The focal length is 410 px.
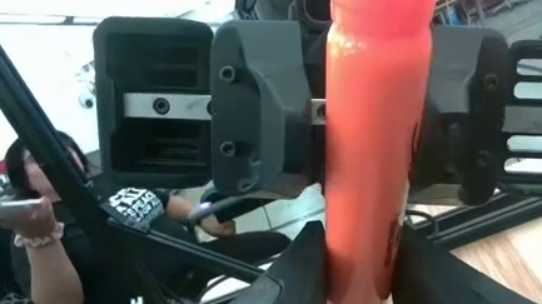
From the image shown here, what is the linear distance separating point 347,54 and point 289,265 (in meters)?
0.041

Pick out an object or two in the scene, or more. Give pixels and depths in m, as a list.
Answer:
- orange marker (373, 126): 0.068 m

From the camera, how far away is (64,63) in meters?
3.932

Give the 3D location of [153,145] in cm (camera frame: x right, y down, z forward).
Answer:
(-4.7, -0.2, 17.0)

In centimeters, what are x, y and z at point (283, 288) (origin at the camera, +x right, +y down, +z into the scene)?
(0.2, 2.3, 6.8)

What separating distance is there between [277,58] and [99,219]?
55.2 cm

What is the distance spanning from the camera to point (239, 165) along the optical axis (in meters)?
0.142

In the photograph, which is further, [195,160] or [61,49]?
[61,49]

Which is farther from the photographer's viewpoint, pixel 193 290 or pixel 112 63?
pixel 193 290

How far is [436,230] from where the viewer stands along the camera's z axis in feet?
1.894

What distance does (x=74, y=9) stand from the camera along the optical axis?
3.873 metres

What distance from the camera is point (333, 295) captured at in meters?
0.092

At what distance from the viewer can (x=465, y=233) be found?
0.544 m

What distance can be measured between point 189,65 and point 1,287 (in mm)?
833

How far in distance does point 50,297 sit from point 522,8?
4.398 meters

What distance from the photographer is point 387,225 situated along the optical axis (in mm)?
80

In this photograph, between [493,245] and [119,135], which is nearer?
[119,135]

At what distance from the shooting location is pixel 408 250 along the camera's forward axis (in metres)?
0.084
